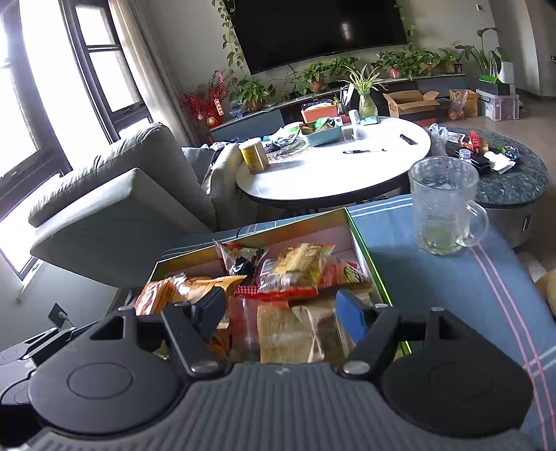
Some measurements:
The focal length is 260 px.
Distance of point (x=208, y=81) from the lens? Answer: 207.5 centimetres from the camera.
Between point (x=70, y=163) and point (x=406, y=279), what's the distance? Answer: Around 159.3 centimetres.
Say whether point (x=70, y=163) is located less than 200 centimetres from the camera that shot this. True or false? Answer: true
